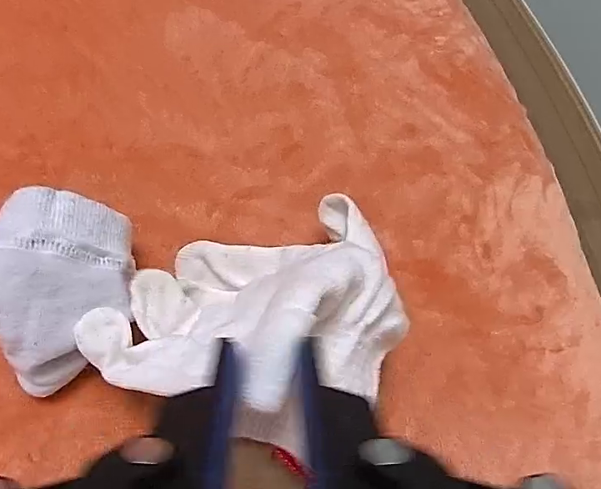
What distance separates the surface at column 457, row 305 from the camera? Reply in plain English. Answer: 24.2 centimetres, roughly.
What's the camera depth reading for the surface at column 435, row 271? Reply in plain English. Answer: 24.7 centimetres.
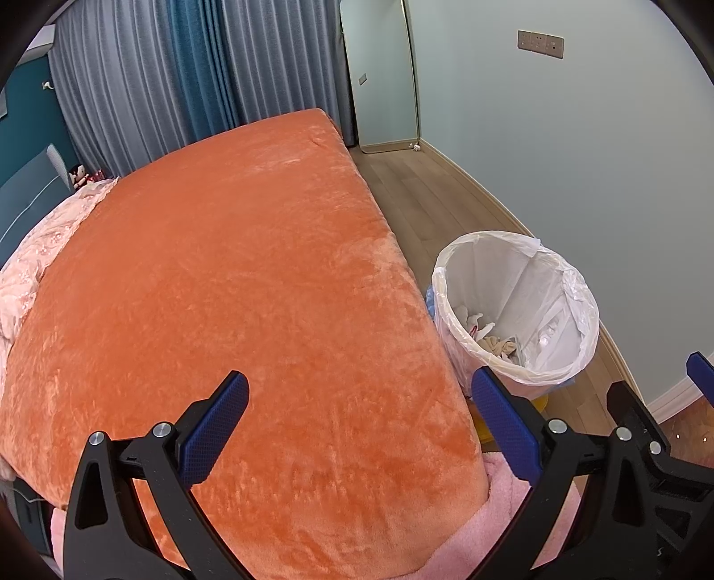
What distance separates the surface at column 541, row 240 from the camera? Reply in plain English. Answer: 101.5 centimetres, roughly.
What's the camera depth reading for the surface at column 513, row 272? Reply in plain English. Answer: 42.6 centimetres.
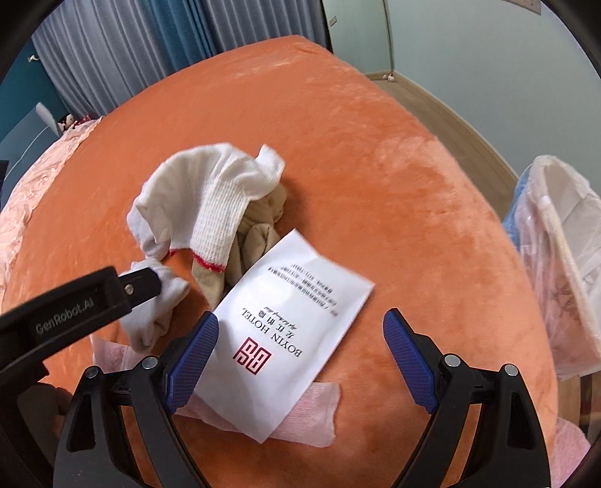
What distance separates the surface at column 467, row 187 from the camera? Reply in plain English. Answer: 16.6 centimetres, roughly.
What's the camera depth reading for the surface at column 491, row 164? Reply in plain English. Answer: 80.3 centimetres.
